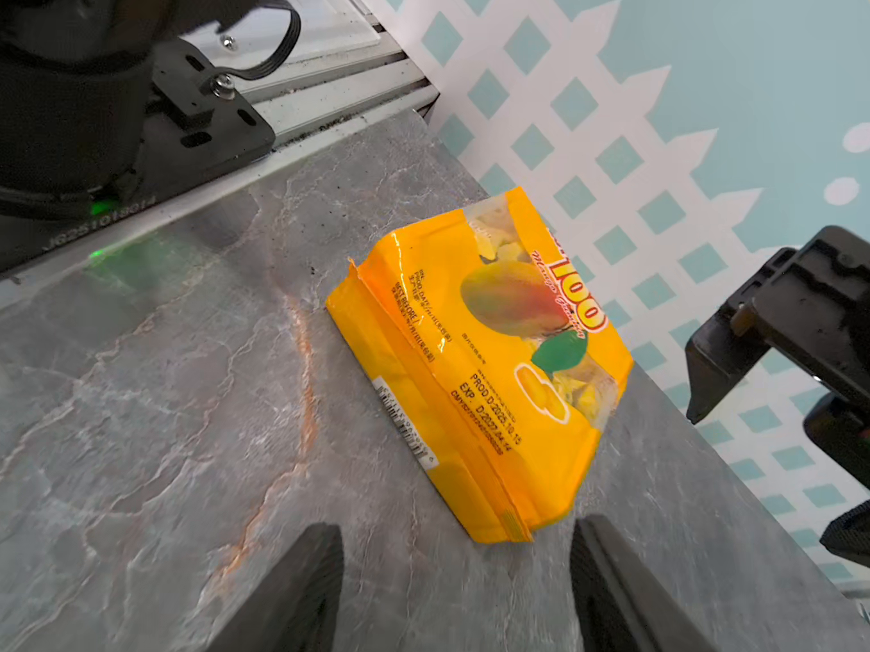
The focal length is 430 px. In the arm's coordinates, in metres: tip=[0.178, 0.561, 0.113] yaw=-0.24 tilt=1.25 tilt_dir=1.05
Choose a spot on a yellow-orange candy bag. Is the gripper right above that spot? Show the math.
Yellow-orange candy bag: pixel (477, 364)
Going straight down, the gripper lands at: (288, 604)
Gap right in the image ≈ 0.039 m
Gap up in the image ≈ 0.082 m
Image right, in the arm's axes = (cos(yaw), sin(yaw)) = (cos(-0.24), sin(-0.24)) = (0.971, -0.238)
Image up, in the arm's axes = (-sin(yaw), cos(yaw)) = (0.238, 0.971)
Move = gap right × image right + gap up × image up = 0.039 × (0.971, -0.238) + 0.082 × (0.238, 0.971) = (0.057, 0.070) m
Target = tip + move = (0.178, 0.561) + (0.057, 0.070) = (0.235, 0.631) m
Distance to move = √(0.057² + 0.070²) = 0.090 m
Lined up (within 0.02 m)? 0.090 ≥ 0.02, so no
